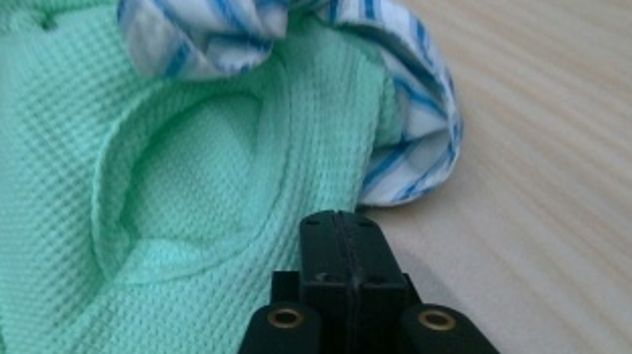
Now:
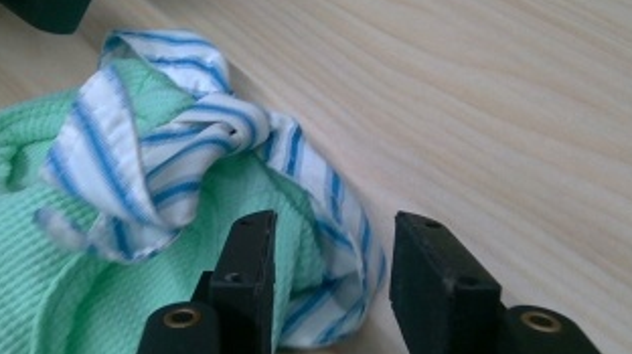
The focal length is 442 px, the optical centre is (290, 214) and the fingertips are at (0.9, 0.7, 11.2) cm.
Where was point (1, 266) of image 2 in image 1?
[58, 102]
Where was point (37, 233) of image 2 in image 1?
[98, 67]
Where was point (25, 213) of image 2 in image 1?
[83, 43]
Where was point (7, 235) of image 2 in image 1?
[64, 67]
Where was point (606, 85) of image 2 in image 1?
out of view
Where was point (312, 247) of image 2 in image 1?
[393, 99]
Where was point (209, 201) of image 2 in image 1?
[277, 56]
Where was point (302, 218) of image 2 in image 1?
[382, 69]
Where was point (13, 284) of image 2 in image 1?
[71, 124]
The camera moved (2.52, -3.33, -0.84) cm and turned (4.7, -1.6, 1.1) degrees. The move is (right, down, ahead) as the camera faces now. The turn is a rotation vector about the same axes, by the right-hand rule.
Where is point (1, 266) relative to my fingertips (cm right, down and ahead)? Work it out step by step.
In image 1: (58, 102)
Lens distortion: small
Without the rotation = (58, 102) rotated by (-4.7, 1.6, -1.1) degrees = (76, 145)
Shift in y = 145 - 266 = -121 px
Pixels from centre = 145 - 214 = -69 px
Depth = (focal length × move down - pixels from centre × move ahead) / shift = (442 × (-3.33) - (-69) × (-0.84)) / (-121) = (-1471.86 - 57.96) / (-121) = -1529.82 / (-121) = 12.6 cm
Right of the camera ≈ -8.4 cm
Down from the camera ≈ 1.5 cm
Offset = (right, down, depth) - fingertips = (-8.4, 1.5, 12.6) - (0.9, 0.7, 11.2) = (-9.3, 0.8, 1.4) cm
Would closing now pinch that exact spot? no
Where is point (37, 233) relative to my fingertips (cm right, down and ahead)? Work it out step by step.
In image 1: (98, 67)
Lens distortion: small
Without the rotation = (98, 67) rotated by (-4.7, 1.6, -1.1) degrees = (114, 111)
Shift in y = 111 - 233 = -122 px
Pixels from centre = 111 - 214 = -103 px
Depth = (focal length × move down - pixels from centre × move ahead) / shift = (442 × (-3.33) - (-103) × (-0.84)) / (-122) = (-1471.86 - 86.52) / (-122) = -1558.38 / (-122) = 12.8 cm
Right of the camera = (x - centre x) × depth / focal length = (37 - 290) × 12.8 / 442 = -7.3 cm
Down from the camera = (y - centre y) × depth / focal length = (233 - 214) × 12.8 / 442 = 0.6 cm
Offset = (right, down, depth) - fingertips = (-7.3, 0.6, 12.8) - (0.9, 0.7, 11.2) = (-8.2, -0.1, 1.6) cm
Would closing now pinch that exact spot? no
